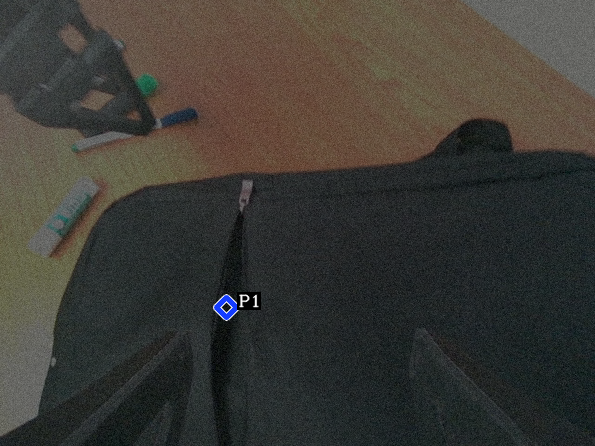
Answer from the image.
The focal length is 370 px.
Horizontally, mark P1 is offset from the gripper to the left.
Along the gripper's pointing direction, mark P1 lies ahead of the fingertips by 10.3 cm.
